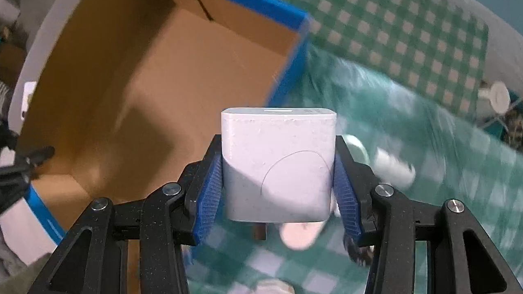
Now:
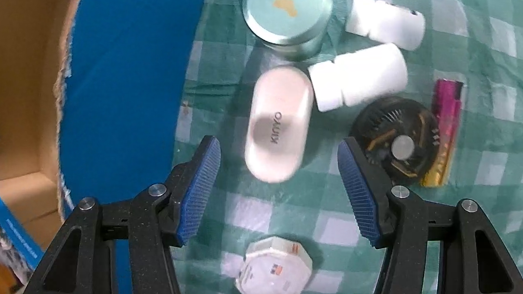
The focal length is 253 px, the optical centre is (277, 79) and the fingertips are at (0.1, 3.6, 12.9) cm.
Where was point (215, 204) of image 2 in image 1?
[239, 249]
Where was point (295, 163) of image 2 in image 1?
[311, 240]
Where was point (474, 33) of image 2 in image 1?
[447, 179]
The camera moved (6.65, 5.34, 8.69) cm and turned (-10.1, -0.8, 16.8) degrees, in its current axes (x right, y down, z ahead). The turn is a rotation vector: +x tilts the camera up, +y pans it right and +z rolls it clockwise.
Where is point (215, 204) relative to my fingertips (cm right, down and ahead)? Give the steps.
Match in image 1: (239, 249)
Lens distortion: too large to triangulate
Depth by eye ≈ 18.3 cm
Right of the camera ≈ -5.0 cm
Down from the camera ≈ 10.2 cm
From the fingertips = (right, down, depth) − fingertips = (-5.0, 10.2, 18.3) − (0.1, 3.6, 12.9) = (-5.1, 6.6, 5.4) cm
Would the fingertips close on that exact spot? no
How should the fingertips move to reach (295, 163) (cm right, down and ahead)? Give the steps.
Match in image 1: (311, 240)
Lens distortion: too large to triangulate
Depth by eye ≈ 15.2 cm
Right of the camera ≈ 1.1 cm
Down from the camera ≈ 5.3 cm
From the fingertips = (right, down, depth) − fingertips = (1.1, 5.3, 15.2) − (0.1, 3.6, 12.9) = (1.0, 1.7, 2.3) cm
Would the fingertips close on that exact spot? no
